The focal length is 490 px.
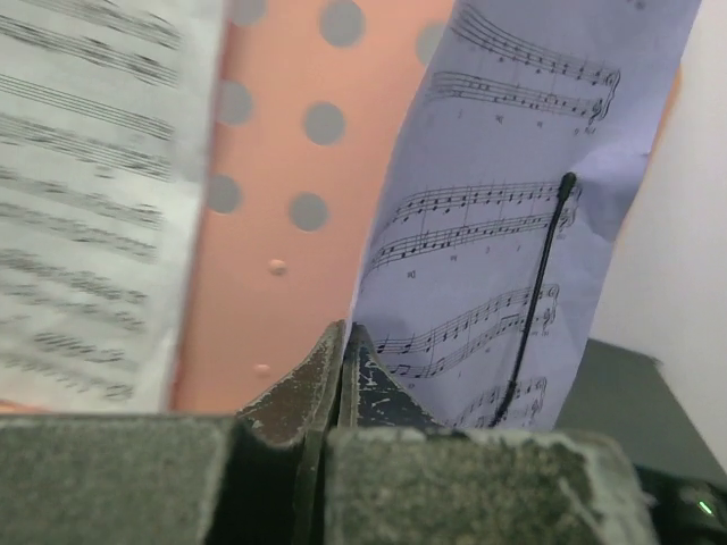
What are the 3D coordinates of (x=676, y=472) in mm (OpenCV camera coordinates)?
(376, 241, 577)

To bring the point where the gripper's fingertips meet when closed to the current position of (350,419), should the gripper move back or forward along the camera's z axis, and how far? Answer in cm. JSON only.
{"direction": "back", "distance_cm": 7.1}

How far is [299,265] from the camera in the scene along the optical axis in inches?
9.83

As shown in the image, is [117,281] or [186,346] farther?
[186,346]

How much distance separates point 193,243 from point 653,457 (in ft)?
2.007

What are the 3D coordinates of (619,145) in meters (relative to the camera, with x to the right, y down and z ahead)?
(0.116, -0.057, 0.219)

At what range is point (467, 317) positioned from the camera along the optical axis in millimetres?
203

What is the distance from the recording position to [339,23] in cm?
20.6

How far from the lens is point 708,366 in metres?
0.761

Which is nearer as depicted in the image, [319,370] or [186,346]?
[319,370]

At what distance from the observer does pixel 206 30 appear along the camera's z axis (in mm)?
208

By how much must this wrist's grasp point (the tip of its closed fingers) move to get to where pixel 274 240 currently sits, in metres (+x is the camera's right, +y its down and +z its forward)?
(-0.040, -0.034, 0.095)

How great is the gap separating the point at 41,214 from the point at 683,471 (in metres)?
0.700

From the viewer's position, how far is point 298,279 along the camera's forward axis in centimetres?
25.3

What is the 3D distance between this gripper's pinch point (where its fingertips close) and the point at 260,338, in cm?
12.9

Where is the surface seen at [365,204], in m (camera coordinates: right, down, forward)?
(0.001, -0.033, 0.237)

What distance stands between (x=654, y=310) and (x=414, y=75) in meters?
0.773

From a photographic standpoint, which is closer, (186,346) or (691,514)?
(186,346)

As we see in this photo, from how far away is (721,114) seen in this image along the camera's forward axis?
0.717 metres

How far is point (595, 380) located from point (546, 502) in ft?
2.539

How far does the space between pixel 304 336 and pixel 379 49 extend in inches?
5.77

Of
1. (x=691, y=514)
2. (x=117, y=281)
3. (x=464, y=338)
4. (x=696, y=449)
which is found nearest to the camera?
(x=464, y=338)

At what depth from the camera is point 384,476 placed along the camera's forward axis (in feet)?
0.103

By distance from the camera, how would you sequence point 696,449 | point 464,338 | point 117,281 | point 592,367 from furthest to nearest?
1. point 592,367
2. point 696,449
3. point 117,281
4. point 464,338

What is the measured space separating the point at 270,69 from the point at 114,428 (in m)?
0.208

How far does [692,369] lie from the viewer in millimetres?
778

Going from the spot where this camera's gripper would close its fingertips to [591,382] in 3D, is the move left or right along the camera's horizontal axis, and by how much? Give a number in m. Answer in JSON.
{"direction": "right", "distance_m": 0.337}
